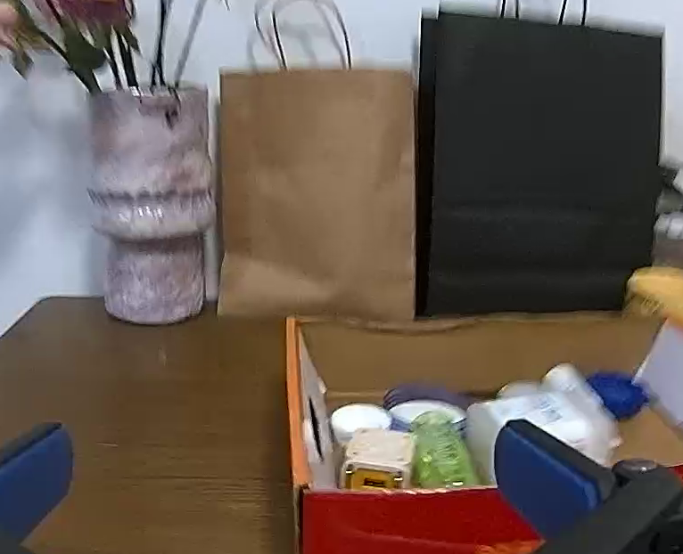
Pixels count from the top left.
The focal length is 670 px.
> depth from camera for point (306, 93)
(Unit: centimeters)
Roughly 66.7 cm
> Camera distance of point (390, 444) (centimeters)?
Roughly 39.6 cm
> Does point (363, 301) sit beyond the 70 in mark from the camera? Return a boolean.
False
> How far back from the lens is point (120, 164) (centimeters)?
Roughly 60.4 cm
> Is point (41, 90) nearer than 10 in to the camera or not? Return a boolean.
False
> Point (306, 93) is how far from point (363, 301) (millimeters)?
Roughly 222 mm
